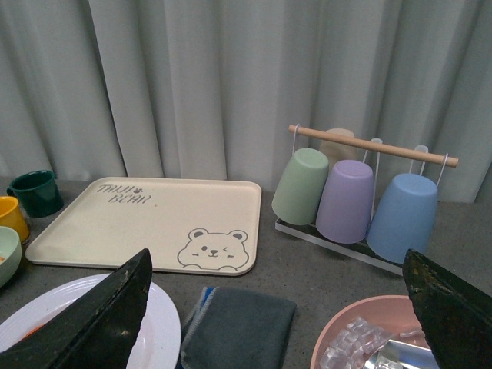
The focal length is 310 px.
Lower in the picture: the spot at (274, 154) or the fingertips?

The fingertips.

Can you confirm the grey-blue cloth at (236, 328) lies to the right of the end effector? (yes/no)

No.

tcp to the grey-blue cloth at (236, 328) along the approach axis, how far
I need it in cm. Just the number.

16.0

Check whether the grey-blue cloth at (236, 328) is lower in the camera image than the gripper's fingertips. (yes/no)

Yes.

